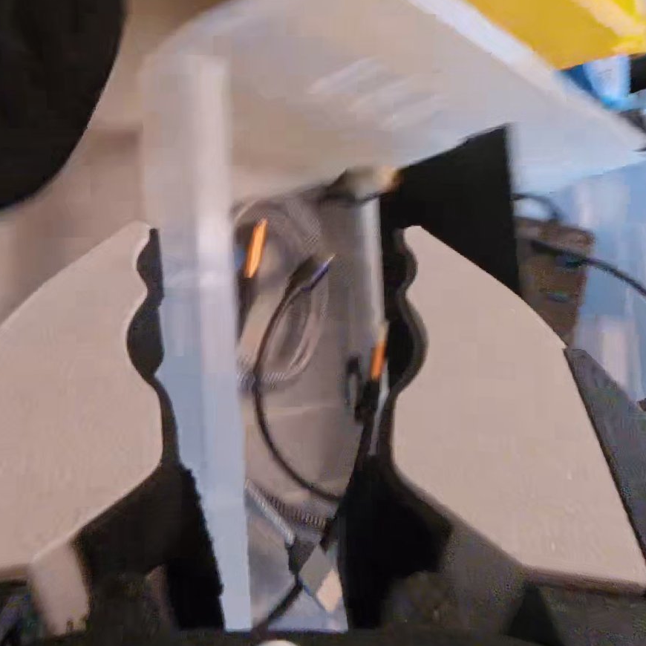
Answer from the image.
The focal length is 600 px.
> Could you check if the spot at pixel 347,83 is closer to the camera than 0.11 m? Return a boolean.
false
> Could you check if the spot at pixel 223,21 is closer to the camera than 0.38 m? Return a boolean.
true
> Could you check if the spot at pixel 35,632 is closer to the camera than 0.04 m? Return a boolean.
false
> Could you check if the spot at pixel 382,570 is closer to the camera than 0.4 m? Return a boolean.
true
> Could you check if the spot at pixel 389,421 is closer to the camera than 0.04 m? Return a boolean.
false
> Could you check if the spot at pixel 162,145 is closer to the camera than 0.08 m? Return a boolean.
false
